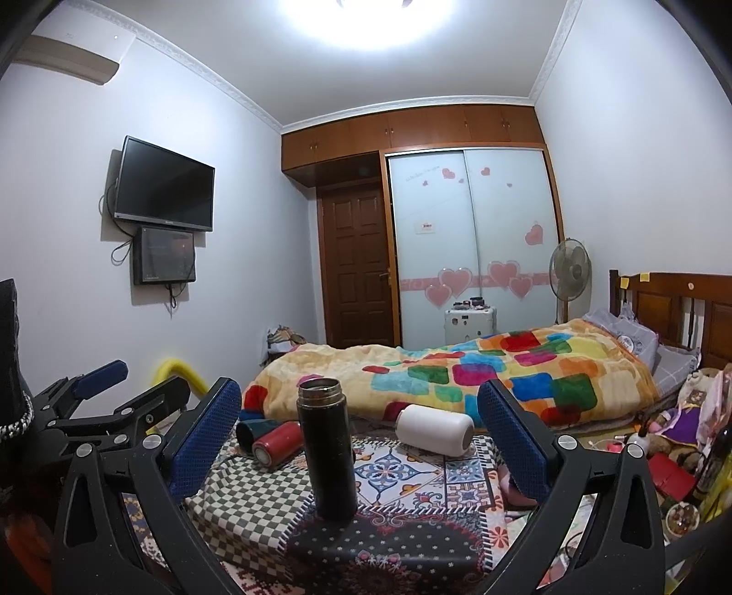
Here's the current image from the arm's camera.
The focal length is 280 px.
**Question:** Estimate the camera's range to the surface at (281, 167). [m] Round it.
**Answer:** 2.57

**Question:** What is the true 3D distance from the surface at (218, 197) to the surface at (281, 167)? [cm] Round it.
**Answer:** 108

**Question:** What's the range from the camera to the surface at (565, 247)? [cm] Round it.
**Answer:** 152

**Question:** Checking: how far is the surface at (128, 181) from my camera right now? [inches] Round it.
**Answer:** 37

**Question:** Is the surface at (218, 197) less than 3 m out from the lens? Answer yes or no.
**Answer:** Yes.

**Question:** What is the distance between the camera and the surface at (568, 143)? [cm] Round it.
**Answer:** 143

